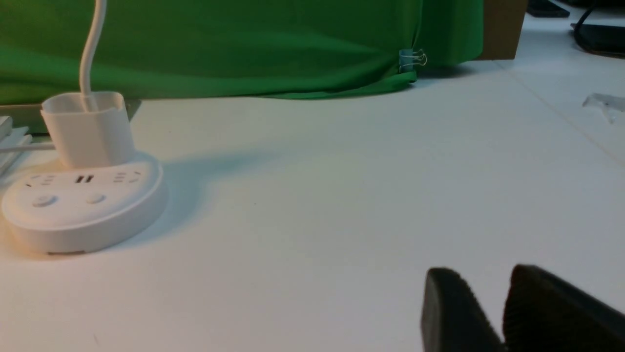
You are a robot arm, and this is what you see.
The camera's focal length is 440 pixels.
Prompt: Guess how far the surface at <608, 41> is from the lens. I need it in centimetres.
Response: 79.9 cm.

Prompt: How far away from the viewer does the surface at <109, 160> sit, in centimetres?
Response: 41.0 cm.

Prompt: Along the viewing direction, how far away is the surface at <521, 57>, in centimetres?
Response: 76.0 cm.

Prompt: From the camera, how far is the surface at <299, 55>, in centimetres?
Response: 61.2 cm.

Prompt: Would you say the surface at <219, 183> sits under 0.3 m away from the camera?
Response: No.

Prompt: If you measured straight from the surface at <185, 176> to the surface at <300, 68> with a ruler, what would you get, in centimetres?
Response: 25.2 cm.

